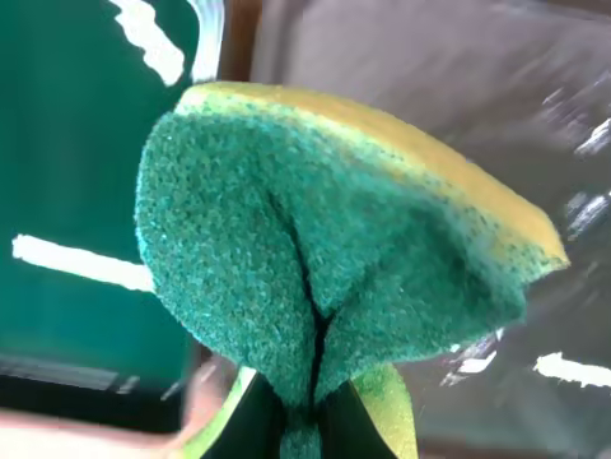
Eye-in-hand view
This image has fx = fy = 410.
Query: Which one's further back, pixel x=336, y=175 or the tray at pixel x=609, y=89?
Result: The tray at pixel x=609, y=89 is farther.
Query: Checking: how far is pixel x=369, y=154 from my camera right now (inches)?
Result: Roughly 2.6 in from the viewpoint.
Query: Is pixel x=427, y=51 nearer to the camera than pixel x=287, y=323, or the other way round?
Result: Pixel x=287, y=323.
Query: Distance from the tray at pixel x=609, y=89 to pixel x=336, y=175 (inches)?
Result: Approximately 8.1 in.
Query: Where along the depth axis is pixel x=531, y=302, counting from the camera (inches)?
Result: Pixel x=531, y=302 sits about 9.8 in away.
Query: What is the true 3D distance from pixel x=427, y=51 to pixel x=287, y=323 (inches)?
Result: roughly 6.8 in
